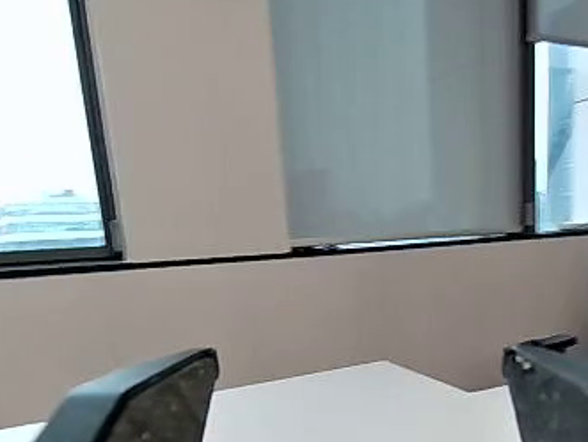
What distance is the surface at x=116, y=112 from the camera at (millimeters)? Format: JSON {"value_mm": 1441}
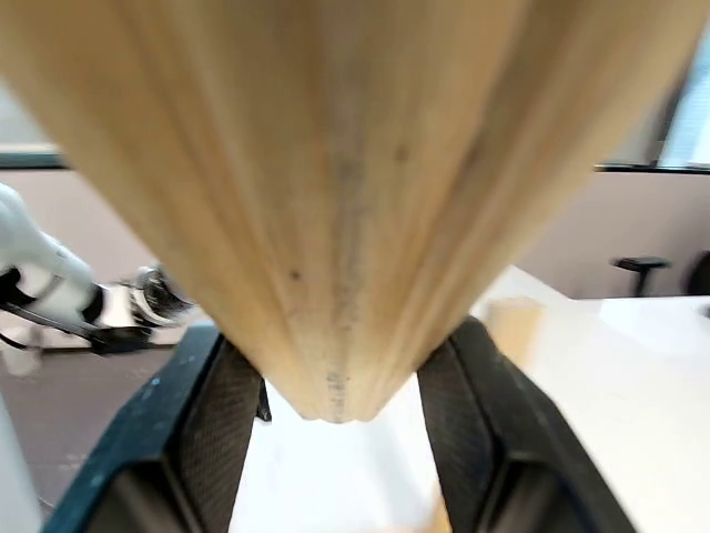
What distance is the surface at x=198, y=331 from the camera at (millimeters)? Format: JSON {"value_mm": 73}
